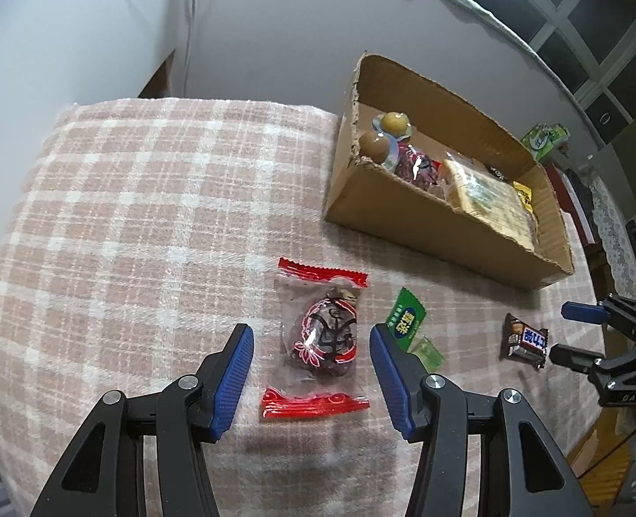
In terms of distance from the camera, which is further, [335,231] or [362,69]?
[362,69]

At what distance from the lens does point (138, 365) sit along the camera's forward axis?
114 millimetres

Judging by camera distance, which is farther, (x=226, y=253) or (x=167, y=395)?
(x=226, y=253)

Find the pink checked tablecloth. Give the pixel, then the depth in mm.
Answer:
[141,213], 145 mm

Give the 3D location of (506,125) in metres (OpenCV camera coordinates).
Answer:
(0.625, -0.436, 0.657)

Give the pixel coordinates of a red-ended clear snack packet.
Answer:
(320, 339)

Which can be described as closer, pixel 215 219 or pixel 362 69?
pixel 215 219

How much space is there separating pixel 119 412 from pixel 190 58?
70.1cm

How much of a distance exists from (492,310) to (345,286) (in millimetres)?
150

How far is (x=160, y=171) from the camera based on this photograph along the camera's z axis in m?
0.160

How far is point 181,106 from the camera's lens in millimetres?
186

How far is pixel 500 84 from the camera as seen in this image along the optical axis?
1.699ft

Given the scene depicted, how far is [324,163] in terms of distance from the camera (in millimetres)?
203

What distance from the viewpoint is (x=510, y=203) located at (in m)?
0.200

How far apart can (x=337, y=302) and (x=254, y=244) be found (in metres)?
0.063

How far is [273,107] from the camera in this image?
0.692ft

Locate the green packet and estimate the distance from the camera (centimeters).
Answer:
[406, 319], 16.6 centimeters

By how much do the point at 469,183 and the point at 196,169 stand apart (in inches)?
8.42

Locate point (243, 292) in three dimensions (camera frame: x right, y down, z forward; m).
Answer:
(-0.042, 0.019, 0.149)

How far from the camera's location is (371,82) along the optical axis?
8.80 inches
